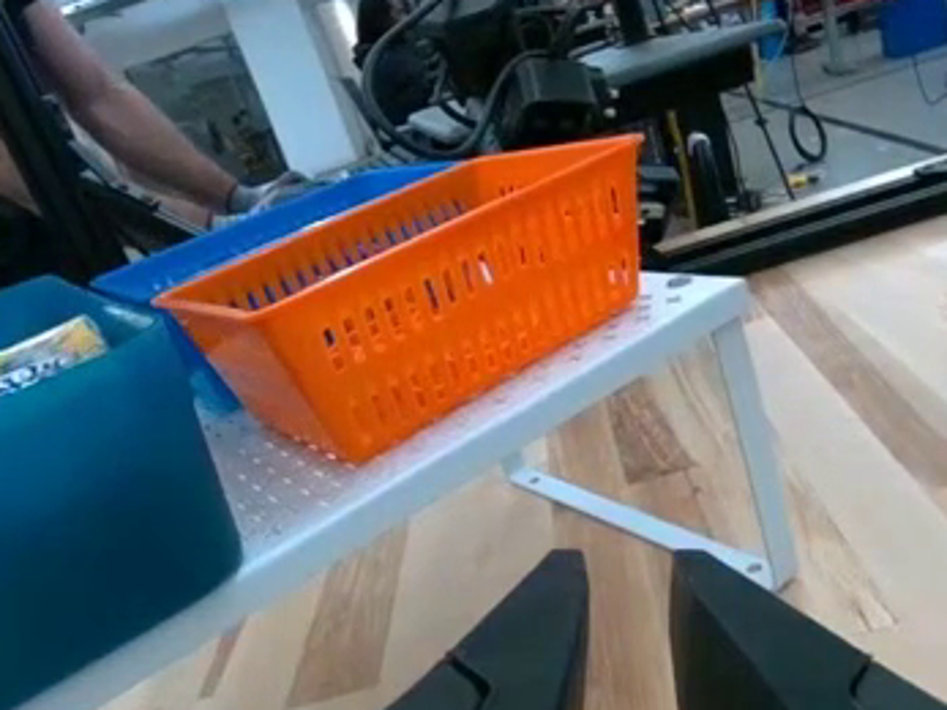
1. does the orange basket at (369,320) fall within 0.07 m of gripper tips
No.
